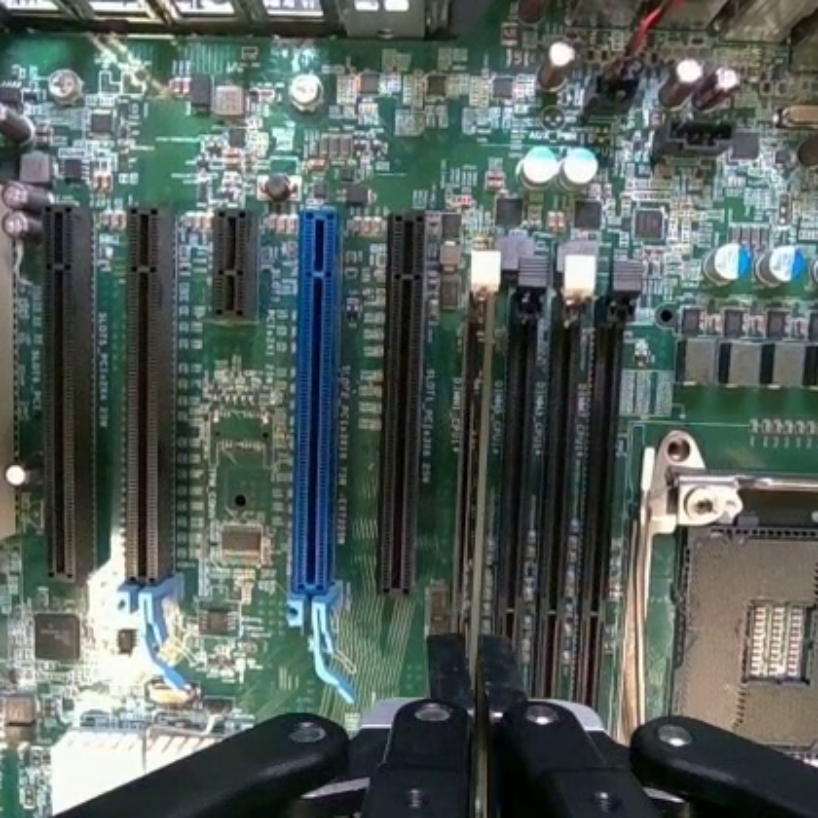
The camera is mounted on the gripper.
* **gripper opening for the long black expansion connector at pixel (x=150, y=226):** 1 centimetre
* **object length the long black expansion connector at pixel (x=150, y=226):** 9 centimetres
